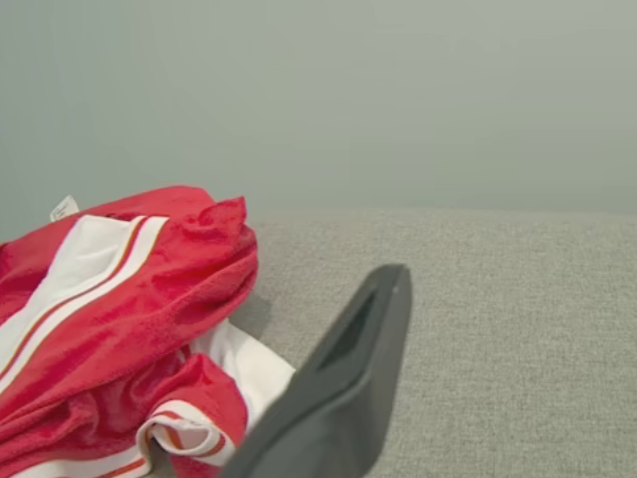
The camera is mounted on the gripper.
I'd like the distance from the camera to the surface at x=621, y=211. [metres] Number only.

0.737

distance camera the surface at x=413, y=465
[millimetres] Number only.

263

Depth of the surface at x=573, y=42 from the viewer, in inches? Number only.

26.2

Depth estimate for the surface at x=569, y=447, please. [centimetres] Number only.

25.3

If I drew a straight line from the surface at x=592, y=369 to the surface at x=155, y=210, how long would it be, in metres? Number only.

0.248

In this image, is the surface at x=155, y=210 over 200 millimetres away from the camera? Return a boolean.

True

